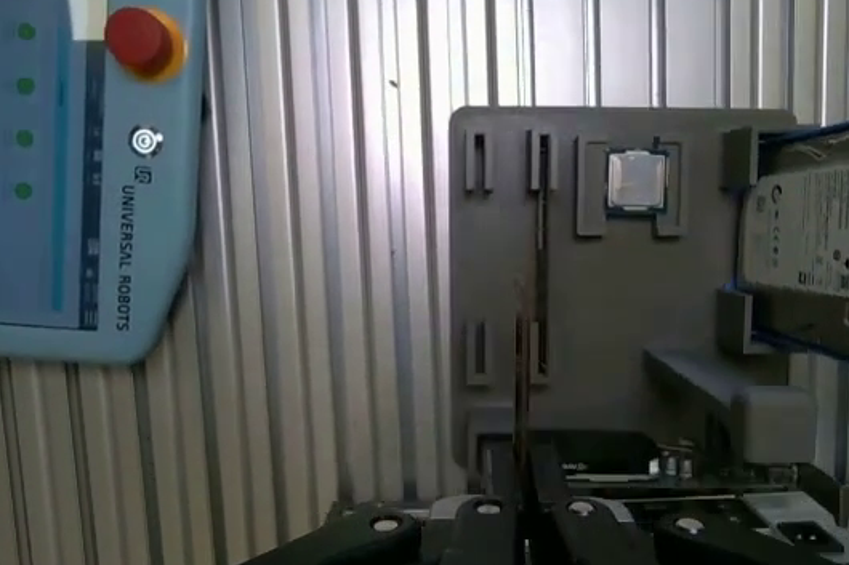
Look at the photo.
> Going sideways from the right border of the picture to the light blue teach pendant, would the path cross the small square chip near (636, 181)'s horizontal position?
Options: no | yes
yes
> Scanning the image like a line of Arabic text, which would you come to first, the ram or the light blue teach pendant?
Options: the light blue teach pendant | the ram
the ram
